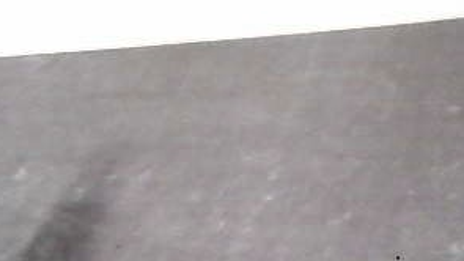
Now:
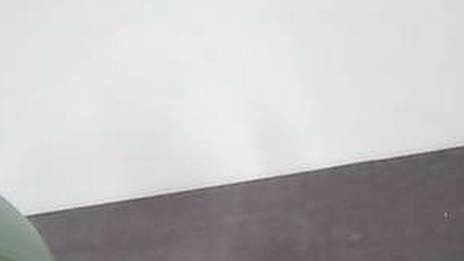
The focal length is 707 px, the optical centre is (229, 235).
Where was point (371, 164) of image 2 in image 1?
out of view
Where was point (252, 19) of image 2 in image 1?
out of view
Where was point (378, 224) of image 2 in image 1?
out of view
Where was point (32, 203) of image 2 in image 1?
[85, 38]
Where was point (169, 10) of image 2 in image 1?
out of view
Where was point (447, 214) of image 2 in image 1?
out of view
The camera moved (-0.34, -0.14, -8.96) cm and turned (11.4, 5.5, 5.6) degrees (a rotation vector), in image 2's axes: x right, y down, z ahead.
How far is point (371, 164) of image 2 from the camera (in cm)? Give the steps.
In image 1: out of view, so can't triangulate
Estimated depth ≈ 79.2 cm
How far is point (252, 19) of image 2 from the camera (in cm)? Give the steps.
In image 1: out of view, so can't triangulate
Estimated depth ≈ 72.7 cm
